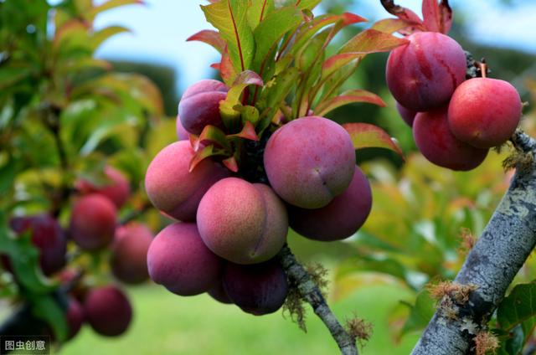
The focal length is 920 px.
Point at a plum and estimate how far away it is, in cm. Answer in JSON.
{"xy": [242, 221], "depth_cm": 50.5}
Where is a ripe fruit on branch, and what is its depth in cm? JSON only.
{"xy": [310, 162], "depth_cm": 50.6}
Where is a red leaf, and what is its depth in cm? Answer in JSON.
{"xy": [348, 100], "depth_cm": 57.3}
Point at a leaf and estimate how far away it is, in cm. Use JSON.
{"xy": [372, 42], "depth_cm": 53.2}
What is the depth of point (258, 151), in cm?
54.8
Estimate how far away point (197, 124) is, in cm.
53.3
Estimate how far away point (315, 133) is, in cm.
50.9
